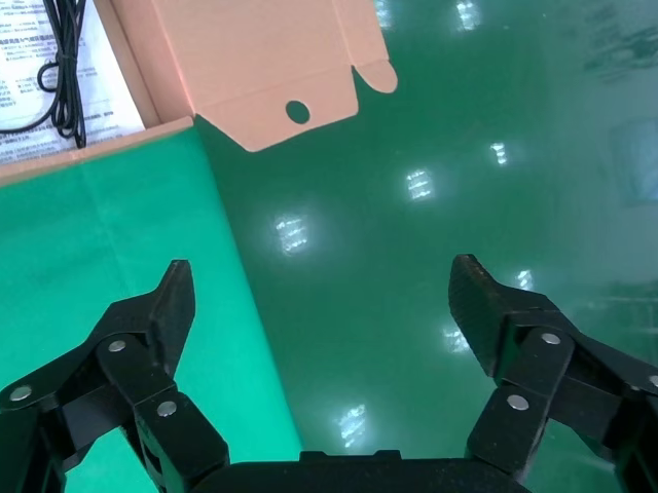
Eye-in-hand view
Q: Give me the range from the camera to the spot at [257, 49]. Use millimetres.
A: 373 millimetres.
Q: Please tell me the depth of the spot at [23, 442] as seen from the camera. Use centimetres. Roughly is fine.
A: 8 centimetres.
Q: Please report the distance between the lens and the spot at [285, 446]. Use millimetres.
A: 445 millimetres.
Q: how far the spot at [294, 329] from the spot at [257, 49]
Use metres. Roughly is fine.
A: 0.27 metres.
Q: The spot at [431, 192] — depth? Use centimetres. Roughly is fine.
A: 62 centimetres.
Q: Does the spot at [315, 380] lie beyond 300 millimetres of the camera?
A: Yes.
